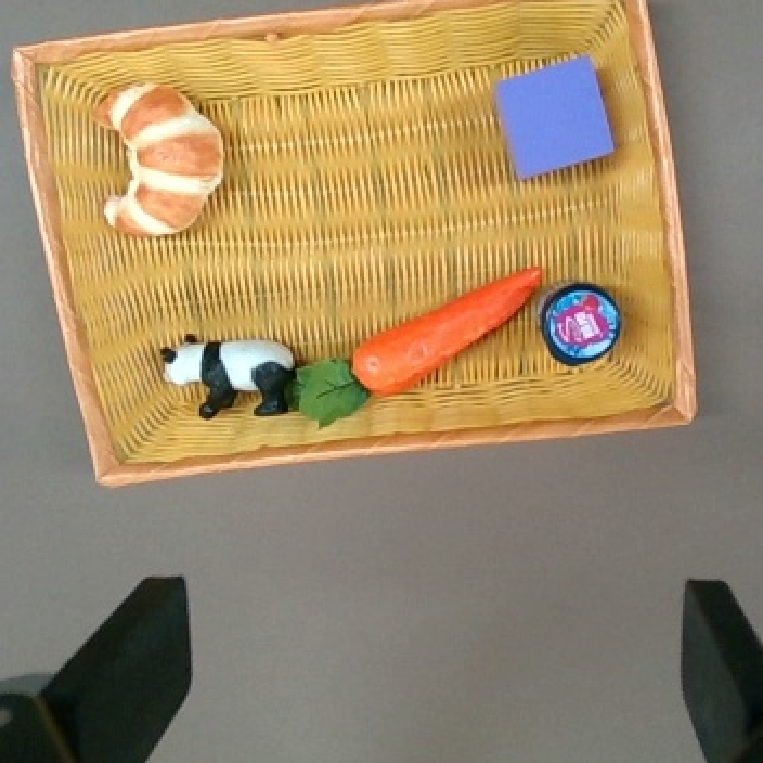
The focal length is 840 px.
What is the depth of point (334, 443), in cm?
54.4
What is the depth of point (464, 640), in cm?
62.2
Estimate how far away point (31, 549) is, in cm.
61.4
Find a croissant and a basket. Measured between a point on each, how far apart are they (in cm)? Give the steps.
Croissant: pixel (174, 146), depth ≈ 52.9 cm
Basket: pixel (367, 204), depth ≈ 58.0 cm
Difference in the image plane ≈ 11.9 cm
Depth difference = 58.0 − 52.9 = 5.1 cm
Total distance = √(difference in the image plane² + depth difference²) = √(11.9² + 5.1²) = 12.9 cm
